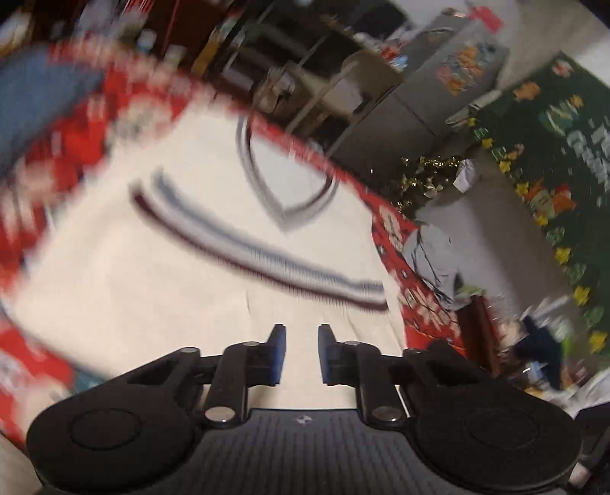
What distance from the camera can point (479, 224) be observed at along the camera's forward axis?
52.10 inches

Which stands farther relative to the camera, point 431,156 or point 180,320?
point 431,156

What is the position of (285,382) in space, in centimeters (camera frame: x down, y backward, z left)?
(10.5, -23.9, 1.7)

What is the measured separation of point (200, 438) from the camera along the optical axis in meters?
0.052

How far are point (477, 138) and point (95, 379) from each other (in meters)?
1.738

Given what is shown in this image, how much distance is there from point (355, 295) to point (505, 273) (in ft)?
3.794

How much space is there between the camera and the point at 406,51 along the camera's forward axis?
146.6 cm

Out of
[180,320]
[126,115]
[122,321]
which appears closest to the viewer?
[122,321]

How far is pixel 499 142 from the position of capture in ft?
3.691

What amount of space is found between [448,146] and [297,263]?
178.2 centimetres

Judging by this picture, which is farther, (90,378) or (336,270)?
(336,270)

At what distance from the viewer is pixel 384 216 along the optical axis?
0.593 metres

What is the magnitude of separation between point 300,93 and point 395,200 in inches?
36.25

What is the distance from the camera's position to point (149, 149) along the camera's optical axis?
271 mm

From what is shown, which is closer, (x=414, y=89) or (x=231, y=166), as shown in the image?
(x=231, y=166)

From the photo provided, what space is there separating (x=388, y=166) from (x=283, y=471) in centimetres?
200.1

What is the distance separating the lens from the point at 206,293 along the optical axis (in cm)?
23.5

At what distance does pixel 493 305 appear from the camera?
81.8cm

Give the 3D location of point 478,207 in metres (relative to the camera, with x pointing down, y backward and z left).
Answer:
(-0.326, -1.365, -0.981)

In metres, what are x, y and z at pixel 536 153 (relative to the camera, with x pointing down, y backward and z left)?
(-0.536, -0.932, -1.110)

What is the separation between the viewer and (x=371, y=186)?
1862mm

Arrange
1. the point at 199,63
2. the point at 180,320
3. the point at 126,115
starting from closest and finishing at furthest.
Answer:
the point at 180,320
the point at 126,115
the point at 199,63

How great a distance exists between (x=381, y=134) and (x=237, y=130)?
1555mm
